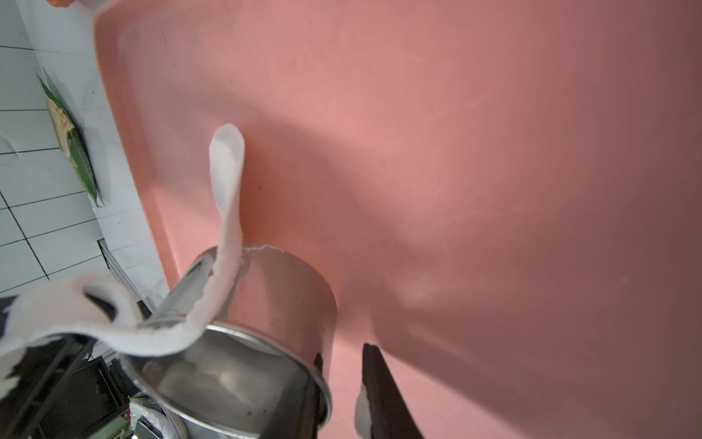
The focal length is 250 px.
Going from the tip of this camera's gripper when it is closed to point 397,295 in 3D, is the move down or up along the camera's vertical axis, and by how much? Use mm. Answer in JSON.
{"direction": "up", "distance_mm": 22}

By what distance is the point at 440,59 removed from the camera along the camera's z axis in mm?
59

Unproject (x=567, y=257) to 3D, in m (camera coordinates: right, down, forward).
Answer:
(0.056, 0.009, 0.062)

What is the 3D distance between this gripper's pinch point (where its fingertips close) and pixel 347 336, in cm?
3.4

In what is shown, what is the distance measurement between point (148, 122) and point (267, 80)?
127 mm

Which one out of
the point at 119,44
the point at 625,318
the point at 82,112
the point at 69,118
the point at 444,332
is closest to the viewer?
the point at 625,318

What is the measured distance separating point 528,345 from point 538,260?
3.3 centimetres

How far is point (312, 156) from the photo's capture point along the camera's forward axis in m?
0.087

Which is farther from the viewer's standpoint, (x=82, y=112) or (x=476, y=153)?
(x=82, y=112)

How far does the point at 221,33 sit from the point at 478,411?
17.2cm

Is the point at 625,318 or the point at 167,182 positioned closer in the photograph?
the point at 625,318

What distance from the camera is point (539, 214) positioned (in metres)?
0.061

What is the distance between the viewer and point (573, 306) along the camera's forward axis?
6.7 centimetres

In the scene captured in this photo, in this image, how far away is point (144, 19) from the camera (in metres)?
0.121

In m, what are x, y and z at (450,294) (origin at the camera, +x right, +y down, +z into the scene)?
(0.038, 0.024, 0.088)

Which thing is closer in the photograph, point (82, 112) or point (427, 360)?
point (427, 360)

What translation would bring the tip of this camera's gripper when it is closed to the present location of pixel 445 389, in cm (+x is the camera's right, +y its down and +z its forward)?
(4.4, 1.8, 1.2)

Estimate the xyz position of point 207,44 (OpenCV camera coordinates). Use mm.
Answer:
(-54, -66, 98)

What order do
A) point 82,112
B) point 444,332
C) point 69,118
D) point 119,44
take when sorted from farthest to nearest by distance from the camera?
point 69,118 → point 82,112 → point 119,44 → point 444,332

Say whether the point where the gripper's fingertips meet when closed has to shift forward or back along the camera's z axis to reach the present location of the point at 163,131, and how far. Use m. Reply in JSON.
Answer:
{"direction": "forward", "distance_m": 0.059}

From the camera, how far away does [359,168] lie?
0.263 feet

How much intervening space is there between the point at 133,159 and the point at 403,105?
20.5 centimetres

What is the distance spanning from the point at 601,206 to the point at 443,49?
4.8cm

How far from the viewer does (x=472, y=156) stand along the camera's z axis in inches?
2.48

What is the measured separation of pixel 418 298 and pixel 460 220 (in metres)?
0.038

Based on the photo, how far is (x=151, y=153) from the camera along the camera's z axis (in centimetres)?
17.5

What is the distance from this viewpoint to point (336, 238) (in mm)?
102
